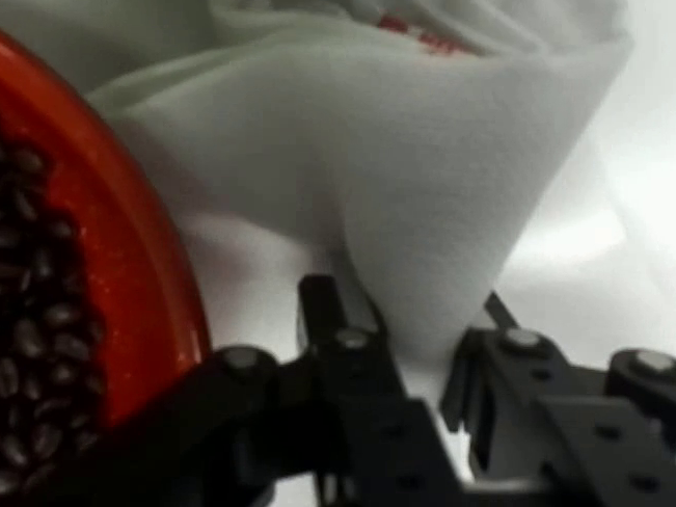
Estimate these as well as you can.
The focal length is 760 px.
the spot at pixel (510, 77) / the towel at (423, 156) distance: 0.8 inches
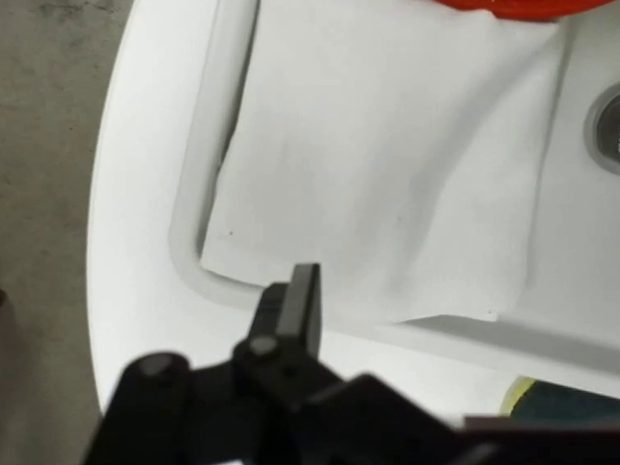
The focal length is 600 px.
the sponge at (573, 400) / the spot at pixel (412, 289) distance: 4.7 inches
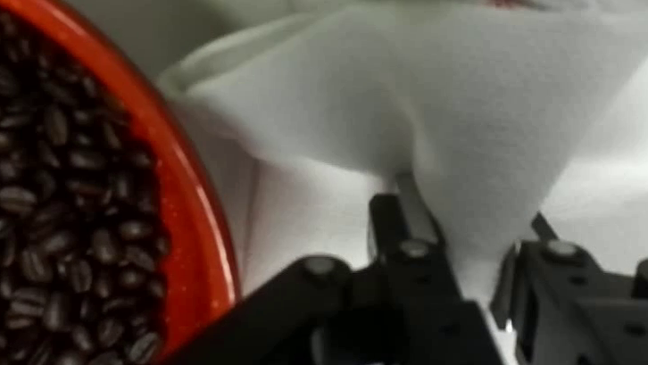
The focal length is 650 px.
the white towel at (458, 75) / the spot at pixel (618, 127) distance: 2.3 inches
